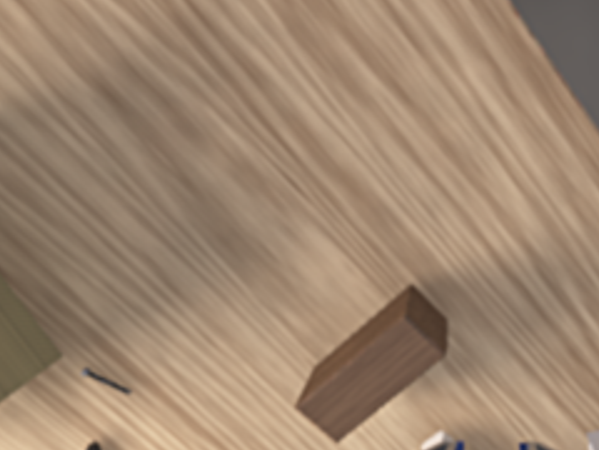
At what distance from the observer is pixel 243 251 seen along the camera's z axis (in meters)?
0.31

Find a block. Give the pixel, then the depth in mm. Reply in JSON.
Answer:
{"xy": [375, 363], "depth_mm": 264}

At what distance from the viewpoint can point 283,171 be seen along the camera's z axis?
29.5 centimetres

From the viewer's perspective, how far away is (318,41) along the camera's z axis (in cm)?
27.5

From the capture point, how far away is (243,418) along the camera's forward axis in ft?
1.12

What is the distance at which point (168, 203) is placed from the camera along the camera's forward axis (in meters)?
0.32

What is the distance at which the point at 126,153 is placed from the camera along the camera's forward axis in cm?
31.4
